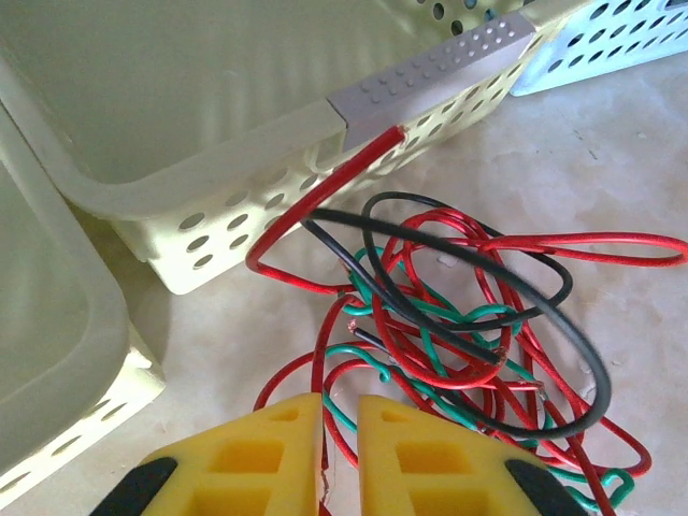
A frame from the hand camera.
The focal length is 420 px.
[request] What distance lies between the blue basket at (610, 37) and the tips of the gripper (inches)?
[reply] ~9.3 in
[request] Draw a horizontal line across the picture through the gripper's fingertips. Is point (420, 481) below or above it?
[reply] below
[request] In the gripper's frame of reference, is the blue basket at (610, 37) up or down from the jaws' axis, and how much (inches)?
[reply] up 3.2 in
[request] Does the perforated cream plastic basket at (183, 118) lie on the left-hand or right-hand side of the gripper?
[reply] left
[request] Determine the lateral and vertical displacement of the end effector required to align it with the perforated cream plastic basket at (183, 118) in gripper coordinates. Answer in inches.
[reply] left 2.9 in; up 1.8 in
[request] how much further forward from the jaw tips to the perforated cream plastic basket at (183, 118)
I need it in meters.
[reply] ~0.136 m
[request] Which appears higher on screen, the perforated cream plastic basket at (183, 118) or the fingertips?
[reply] the perforated cream plastic basket at (183, 118)
